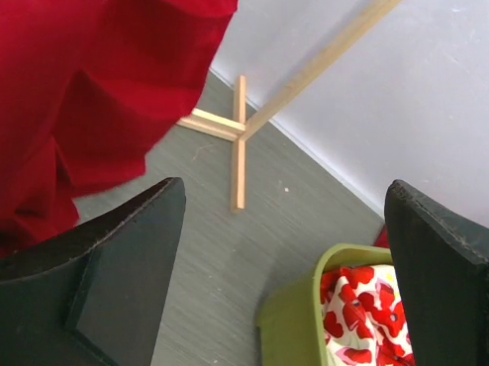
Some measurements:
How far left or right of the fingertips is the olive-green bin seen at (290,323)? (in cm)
0.4 centimeters to the right

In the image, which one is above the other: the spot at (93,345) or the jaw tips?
the jaw tips

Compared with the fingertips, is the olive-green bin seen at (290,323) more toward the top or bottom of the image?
bottom

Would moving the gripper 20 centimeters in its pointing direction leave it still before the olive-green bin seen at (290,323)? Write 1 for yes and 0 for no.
0

